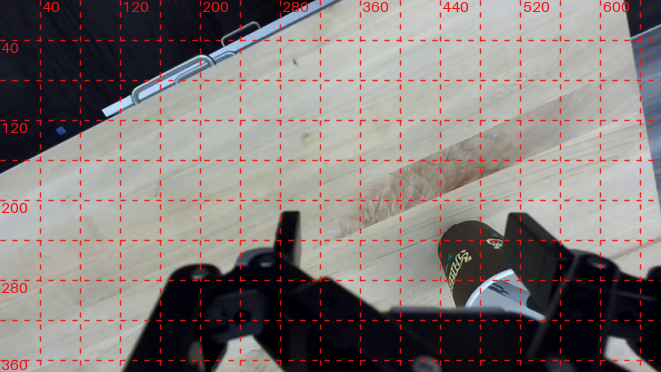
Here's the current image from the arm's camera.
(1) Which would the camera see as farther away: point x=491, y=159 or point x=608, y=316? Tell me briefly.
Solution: Point x=491, y=159 is the more distant one.
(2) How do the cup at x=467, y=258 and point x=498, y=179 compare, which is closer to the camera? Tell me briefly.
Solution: The cup at x=467, y=258 is nearer.
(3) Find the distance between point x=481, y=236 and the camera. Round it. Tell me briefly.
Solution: Somewhere near 13 in.
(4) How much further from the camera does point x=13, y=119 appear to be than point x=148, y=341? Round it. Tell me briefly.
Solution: Roughly 42 in.
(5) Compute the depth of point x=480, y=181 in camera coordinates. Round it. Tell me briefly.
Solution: Close to 14 in.
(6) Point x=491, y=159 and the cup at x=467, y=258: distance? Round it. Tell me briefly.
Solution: approx 4 in
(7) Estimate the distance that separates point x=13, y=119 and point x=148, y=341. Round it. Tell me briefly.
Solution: I'd say 57 in.
